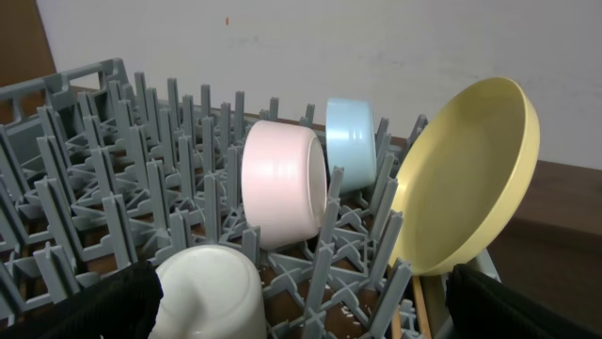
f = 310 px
Does a 11 cm opening suffice to grasp the light blue bowl across its width?
yes
Based on this photo, what's the distance between the yellow plate seen at (467, 169) and the light blue bowl seen at (350, 128)?
That's roughly 11.6 cm.
depth from camera for the light blue bowl
31.7 cm.
Tell me which of the dish rack and the yellow plate is more distant from the lens.
I think the dish rack.
